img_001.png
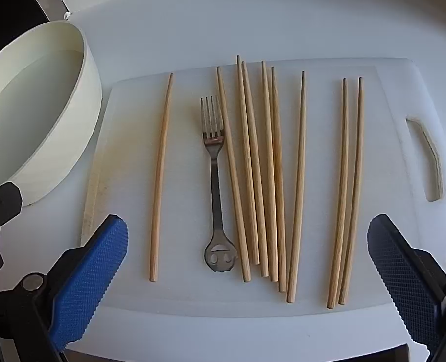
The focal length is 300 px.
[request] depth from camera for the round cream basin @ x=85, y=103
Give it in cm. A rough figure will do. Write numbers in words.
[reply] Thirty-one centimetres.
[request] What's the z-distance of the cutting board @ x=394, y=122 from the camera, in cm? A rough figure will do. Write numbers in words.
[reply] Twenty-eight centimetres.
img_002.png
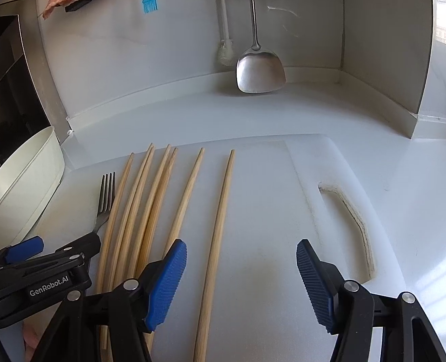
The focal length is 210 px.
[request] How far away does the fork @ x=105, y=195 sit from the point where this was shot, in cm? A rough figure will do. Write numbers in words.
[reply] Twenty-one centimetres.
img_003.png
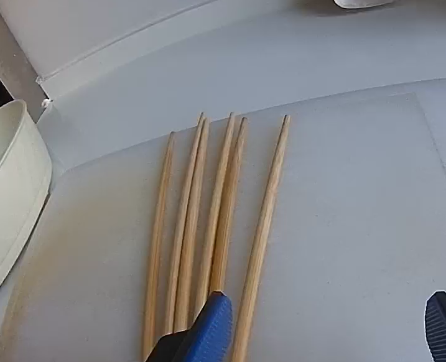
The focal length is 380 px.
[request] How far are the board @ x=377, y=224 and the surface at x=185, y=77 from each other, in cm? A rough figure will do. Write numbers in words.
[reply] Thirty centimetres.
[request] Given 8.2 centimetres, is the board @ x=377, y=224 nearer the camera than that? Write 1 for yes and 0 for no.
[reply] 0
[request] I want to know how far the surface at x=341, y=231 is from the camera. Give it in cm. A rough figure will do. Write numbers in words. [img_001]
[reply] Twenty-five centimetres.
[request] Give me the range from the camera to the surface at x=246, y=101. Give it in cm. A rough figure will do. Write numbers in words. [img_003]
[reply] Thirty-three centimetres.
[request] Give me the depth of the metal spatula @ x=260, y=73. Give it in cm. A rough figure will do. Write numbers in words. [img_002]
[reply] Thirty-six centimetres.
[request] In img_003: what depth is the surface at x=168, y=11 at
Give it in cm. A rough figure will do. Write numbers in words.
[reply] Fifty-one centimetres.
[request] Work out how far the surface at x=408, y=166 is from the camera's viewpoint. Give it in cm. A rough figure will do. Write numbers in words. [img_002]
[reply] Nineteen centimetres.
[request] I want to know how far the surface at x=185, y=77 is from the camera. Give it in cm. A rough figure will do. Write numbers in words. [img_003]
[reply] Forty-two centimetres.
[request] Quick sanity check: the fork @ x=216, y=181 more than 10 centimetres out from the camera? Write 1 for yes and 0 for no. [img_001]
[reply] 1
